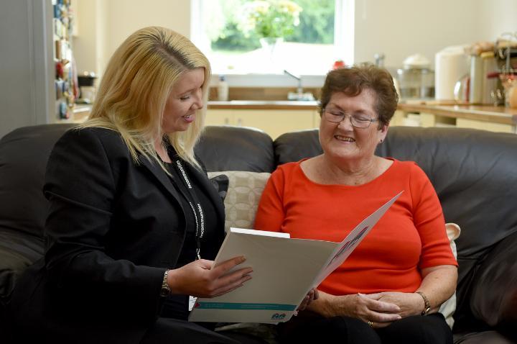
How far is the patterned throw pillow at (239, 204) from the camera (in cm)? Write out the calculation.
Edge pixels: (207, 174), (270, 174)
Real size ≈ 19.0 cm
Size in pixels = 270 - 207 = 63 px
Focal length ≈ 700 px
Distance = focal length × real size / size in pixels = 700 × 19.0 / 63 = 211.1 cm
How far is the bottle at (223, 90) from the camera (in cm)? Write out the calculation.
Edge pixels: (223, 75), (223, 101)
Real size ≈ 21.8 cm
Size in pixels = 101 - 75 = 26 px
Distance = focal length × real size / size in pixels = 700 × 21.8 / 26 = 586.9 cm
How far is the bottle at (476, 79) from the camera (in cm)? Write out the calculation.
Edge pixels: (477, 55), (475, 103)
Real size ≈ 32.1 cm
Size in pixels = √((477 - 475)² + (103 - 55)²) = 48 px
Distance = focal length × real size / size in pixels = 700 × 32.1 / 48 = 468.1 cm
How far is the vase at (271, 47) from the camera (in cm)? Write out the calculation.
Edge pixels: (259, 41), (283, 41)
Real size ≈ 21.0 cm
Size in pixels = 283 - 259 = 24 px
Distance = focal length × real size / size in pixels = 700 × 21.0 / 24 = 612.5 cm
